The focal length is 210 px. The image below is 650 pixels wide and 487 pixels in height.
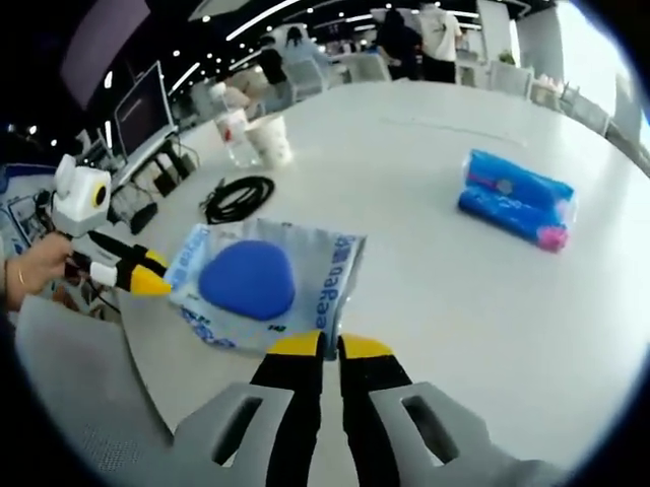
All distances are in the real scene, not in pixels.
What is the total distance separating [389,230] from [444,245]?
0.051m

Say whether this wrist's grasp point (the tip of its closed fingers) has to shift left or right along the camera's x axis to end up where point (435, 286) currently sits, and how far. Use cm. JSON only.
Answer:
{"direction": "right", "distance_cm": 6.7}

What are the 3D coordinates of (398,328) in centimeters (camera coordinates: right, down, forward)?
(4.6, 5.9, 13.1)

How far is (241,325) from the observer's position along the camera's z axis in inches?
6.12

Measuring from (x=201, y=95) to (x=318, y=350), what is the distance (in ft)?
17.411

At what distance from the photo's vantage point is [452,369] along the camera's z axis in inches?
3.95

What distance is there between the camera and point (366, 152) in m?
0.300

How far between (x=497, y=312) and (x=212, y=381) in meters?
0.222

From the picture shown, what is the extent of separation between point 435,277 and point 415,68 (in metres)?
2.556

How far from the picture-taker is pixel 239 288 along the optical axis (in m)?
0.174

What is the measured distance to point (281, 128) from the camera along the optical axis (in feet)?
0.980

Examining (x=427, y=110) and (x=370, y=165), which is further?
(x=427, y=110)

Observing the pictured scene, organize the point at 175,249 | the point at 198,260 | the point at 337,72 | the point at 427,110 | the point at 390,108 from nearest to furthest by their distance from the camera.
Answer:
the point at 198,260 → the point at 175,249 → the point at 427,110 → the point at 390,108 → the point at 337,72

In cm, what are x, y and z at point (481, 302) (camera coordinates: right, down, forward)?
(11.0, 4.6, 12.2)

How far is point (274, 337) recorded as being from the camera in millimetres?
141

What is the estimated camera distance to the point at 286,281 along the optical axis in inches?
6.61

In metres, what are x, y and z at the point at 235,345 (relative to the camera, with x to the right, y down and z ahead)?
(-0.072, 0.082, 0.140)

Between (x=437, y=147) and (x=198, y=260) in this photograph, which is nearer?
(x=198, y=260)

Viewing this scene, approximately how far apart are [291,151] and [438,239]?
30.5cm

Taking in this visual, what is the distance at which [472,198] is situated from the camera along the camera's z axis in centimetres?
17.1

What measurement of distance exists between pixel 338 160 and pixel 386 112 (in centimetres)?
24.7

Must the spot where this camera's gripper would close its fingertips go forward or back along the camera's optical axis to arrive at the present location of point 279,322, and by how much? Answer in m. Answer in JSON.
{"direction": "forward", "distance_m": 0.022}

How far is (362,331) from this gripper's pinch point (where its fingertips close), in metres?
0.015

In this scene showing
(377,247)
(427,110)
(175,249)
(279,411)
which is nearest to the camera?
(279,411)

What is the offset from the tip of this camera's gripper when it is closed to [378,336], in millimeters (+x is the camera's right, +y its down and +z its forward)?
(21, 9, 3)

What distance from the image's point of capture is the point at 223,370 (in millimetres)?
132
